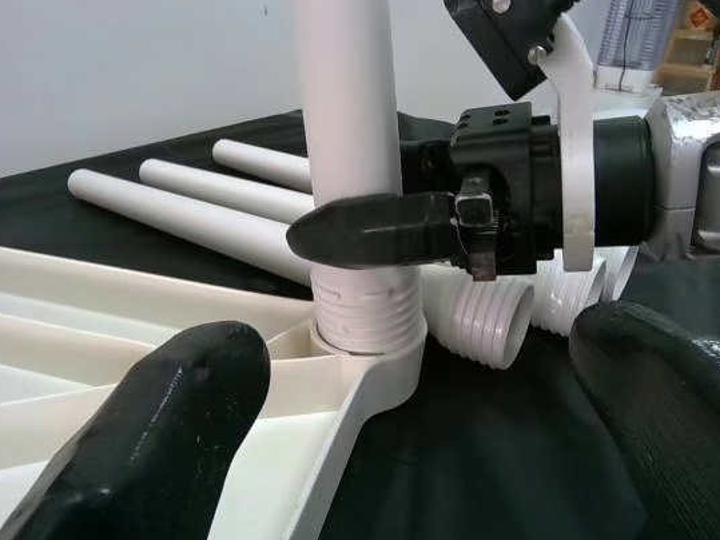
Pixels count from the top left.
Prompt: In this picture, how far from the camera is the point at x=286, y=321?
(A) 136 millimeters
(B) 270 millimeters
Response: B

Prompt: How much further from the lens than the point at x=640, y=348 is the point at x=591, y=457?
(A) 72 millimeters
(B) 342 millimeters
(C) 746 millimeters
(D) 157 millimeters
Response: D

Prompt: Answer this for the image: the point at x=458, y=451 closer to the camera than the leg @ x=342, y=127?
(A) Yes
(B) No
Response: B

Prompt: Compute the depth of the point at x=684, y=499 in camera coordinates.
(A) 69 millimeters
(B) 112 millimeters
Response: A

